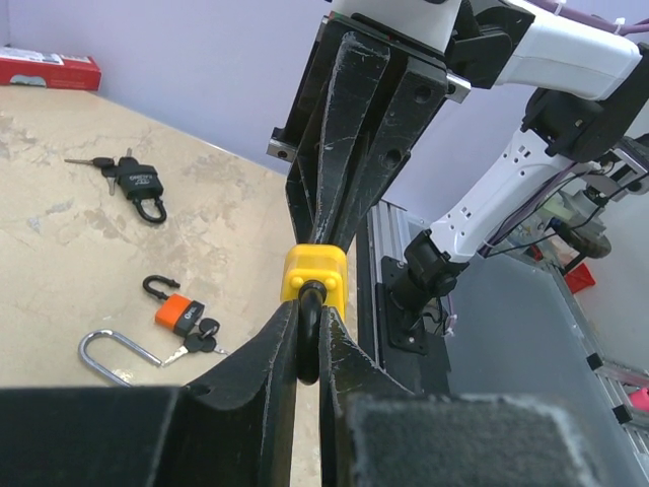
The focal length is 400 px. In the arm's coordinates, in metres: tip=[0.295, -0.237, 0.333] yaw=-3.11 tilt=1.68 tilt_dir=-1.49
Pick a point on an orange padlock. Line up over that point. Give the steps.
Orange padlock: pixel (178, 315)
Spot straight below the gripper: (309, 312)
Offset right in the image ≈ -0.053 m
Offset up in the image ≈ 0.199 m
Image right, in the arm's axes = (cos(yaw), sin(yaw)) = (cos(-3.11), sin(-3.11)) = (-1.000, -0.032)
Image up, in the arm's axes = (-sin(yaw), cos(yaw)) = (0.032, -1.000)
Move = offset right × image right + offset up × image up = -0.053 × (-1.000, -0.032) + 0.199 × (0.032, -1.000) = (0.059, -0.197) m
Target = tip + move = (0.295, -0.237) + (0.059, -0.197) = (0.354, -0.434) m
Distance to move = √(0.059² + (-0.197)²) = 0.206 m
Lined up before moving (within 0.02 m)? 0.206 ≥ 0.02, so no
